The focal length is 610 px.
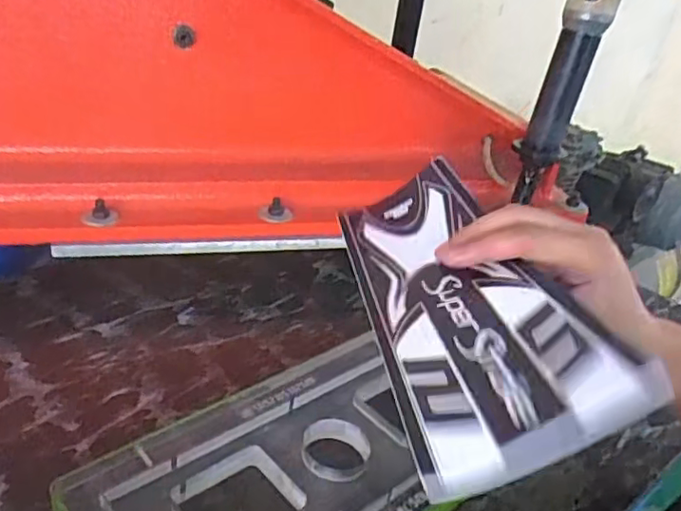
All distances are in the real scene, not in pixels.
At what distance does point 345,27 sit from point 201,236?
21.7 cm

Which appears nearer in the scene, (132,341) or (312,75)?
(132,341)

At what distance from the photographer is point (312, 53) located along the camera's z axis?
1.780ft

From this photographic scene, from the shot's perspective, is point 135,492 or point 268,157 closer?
point 135,492

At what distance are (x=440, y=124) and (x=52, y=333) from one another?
0.410m

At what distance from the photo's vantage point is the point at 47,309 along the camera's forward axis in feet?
1.584

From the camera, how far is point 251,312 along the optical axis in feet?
1.699

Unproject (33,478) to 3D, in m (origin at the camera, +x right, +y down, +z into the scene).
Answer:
(-0.183, 0.133, 0.343)

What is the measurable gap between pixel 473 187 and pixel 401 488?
0.334 metres

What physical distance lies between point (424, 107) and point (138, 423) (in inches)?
15.56

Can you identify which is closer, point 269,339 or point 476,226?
point 476,226

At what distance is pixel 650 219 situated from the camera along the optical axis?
1.767 m

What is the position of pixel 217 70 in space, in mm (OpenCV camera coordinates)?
(-110, -163, 539)

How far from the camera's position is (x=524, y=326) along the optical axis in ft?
0.953

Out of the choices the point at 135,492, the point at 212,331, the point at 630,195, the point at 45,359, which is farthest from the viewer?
the point at 630,195

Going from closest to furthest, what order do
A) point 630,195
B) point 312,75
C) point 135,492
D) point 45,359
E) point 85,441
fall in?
1. point 135,492
2. point 85,441
3. point 45,359
4. point 312,75
5. point 630,195

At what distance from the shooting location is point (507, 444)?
0.224 m

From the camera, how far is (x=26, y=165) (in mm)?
503

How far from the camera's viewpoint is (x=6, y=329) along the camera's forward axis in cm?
45.5

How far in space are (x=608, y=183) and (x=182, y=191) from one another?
143.2 cm

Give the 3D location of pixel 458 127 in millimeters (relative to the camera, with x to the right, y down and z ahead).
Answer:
(114, -126, 635)

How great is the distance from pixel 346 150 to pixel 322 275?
12.8 centimetres

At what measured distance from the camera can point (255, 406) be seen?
0.402 m
